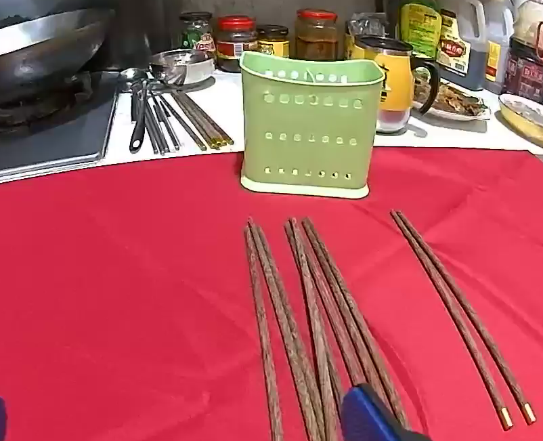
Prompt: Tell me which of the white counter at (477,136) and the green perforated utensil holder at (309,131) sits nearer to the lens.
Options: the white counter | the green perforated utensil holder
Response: the green perforated utensil holder

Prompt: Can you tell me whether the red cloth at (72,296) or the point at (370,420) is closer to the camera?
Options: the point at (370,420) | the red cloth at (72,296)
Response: the point at (370,420)

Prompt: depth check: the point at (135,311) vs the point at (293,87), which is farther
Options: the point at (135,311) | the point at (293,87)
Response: the point at (293,87)

